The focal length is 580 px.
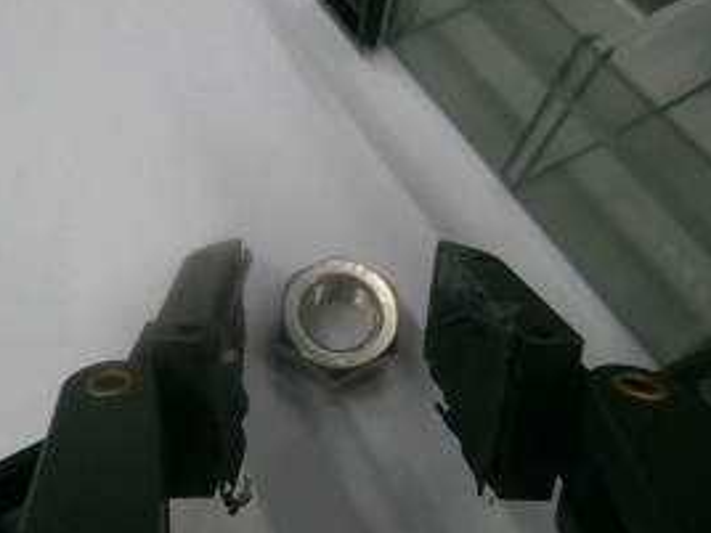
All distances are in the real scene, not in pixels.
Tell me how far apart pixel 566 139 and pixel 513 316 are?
47 mm

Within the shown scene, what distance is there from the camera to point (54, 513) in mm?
45

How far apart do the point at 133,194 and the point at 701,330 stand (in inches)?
4.29

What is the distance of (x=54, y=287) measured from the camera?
0.110 meters

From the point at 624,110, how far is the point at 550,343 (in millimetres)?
43

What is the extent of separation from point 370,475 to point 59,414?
6.1cm

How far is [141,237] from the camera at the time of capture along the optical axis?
0.117 m

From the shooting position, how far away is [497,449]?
75 mm

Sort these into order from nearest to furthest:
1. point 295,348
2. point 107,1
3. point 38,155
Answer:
1. point 295,348
2. point 38,155
3. point 107,1

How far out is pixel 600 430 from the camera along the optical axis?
6.5 cm

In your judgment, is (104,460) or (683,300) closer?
(104,460)

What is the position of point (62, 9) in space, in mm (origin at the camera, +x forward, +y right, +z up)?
(140, -76, 67)

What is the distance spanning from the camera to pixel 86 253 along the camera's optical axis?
114 mm

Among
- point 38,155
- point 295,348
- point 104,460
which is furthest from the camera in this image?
point 38,155

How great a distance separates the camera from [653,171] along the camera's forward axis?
9.3cm

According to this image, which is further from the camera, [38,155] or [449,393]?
[38,155]

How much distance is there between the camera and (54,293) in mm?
109

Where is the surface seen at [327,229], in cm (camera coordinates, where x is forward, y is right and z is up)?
(12.2, -0.6, 0.8)

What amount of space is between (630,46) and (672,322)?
0.047 meters

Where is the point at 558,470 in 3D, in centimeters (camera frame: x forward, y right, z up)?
(7.5, 2.5, -2.5)

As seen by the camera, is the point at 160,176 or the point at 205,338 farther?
the point at 160,176

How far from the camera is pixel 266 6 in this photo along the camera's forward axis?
147mm
